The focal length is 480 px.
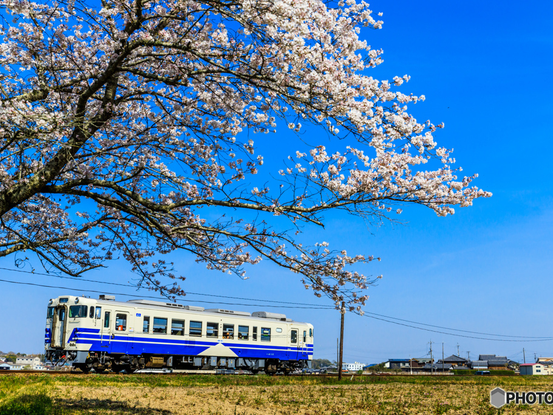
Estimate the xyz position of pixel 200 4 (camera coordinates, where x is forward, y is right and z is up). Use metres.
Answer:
(6.83, -1.07, 2.85)

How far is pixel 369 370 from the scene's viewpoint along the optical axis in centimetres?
6464

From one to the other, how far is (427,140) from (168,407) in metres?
7.68

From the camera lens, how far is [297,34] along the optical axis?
5.89m

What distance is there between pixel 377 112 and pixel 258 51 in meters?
1.77

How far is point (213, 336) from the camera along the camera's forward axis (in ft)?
76.9

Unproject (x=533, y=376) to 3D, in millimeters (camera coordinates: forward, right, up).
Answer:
(40520, 21706, -14262)

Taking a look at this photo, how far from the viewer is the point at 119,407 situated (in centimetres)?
988

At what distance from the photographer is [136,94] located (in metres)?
8.00

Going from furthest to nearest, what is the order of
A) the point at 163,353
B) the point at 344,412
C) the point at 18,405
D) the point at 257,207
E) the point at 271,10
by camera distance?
the point at 163,353 → the point at 344,412 → the point at 18,405 → the point at 257,207 → the point at 271,10

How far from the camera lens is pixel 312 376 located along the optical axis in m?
23.8

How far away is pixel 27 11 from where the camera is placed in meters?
7.55

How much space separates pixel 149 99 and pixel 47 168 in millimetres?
2300

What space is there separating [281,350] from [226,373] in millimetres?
3564

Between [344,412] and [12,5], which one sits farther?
[344,412]

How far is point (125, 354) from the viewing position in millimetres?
20535

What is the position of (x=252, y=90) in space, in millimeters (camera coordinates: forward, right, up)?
(7829, -381, 1882)

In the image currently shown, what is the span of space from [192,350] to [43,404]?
46.1 feet

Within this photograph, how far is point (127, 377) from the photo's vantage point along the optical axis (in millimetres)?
16571

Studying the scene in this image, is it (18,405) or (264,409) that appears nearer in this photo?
(18,405)

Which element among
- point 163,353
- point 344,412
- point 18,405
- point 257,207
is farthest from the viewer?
point 163,353

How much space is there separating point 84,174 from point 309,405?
702 centimetres
